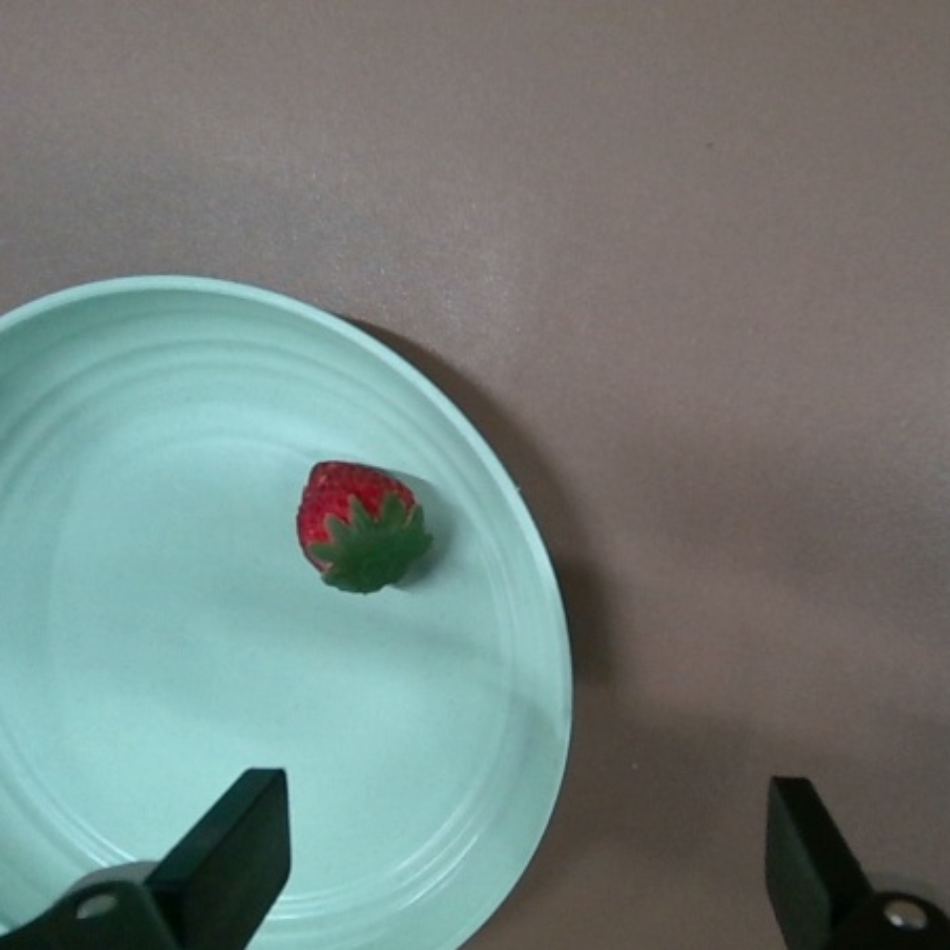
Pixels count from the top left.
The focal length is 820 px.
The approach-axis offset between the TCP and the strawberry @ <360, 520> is 3.3 cm.
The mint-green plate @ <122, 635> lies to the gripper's left.
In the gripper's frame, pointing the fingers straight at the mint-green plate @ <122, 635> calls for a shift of 12.2 cm to the left and 2.1 cm up.
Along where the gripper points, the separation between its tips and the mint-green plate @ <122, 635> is 7.1 cm.
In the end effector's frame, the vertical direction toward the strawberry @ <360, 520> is up.
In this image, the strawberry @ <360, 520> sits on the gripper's left.
